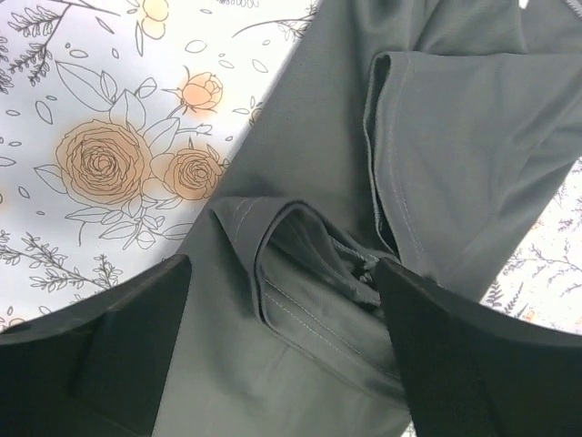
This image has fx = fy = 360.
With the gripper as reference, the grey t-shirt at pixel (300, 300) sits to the right.
